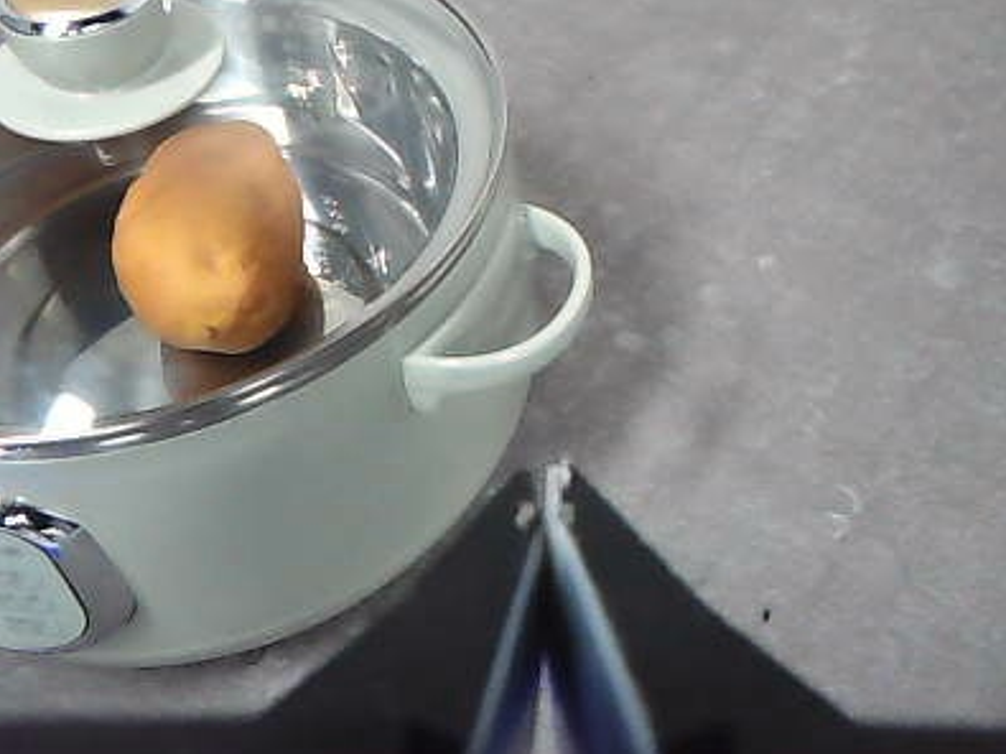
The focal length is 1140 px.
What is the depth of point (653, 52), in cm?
61.3
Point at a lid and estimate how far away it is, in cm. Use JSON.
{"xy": [327, 52], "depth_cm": 43.6}
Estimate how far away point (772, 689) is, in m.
0.084
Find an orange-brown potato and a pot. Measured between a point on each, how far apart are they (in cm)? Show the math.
Orange-brown potato: at (215, 238), depth ≈ 38.2 cm
Pot: at (225, 513), depth ≈ 31.5 cm
Gap across the image ≈ 8.1 cm
Depth gap = 38.2 - 31.5 = 6.7 cm
Straight-line distance = √(gap across the image² + depth gap²) = √(8.1² + 6.7²) = 10.5 cm
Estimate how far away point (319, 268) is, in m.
0.455
